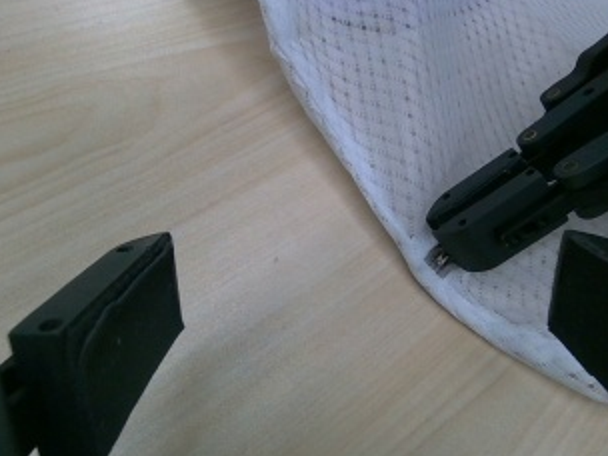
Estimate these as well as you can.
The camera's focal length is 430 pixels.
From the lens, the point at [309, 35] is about 18 centimeters away.
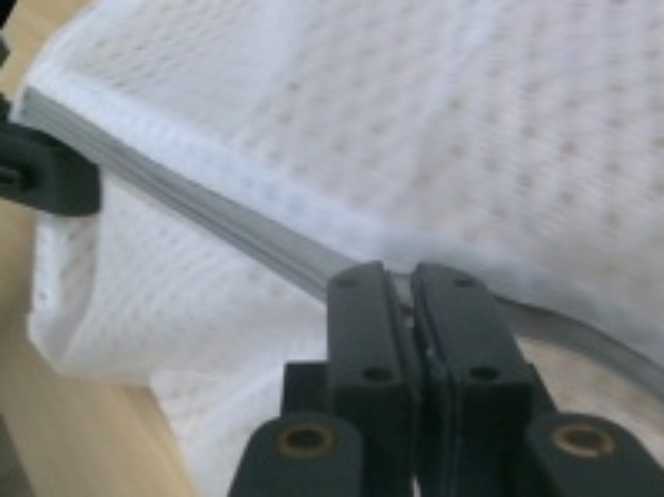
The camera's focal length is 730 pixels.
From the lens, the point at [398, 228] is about 14 centimeters away.
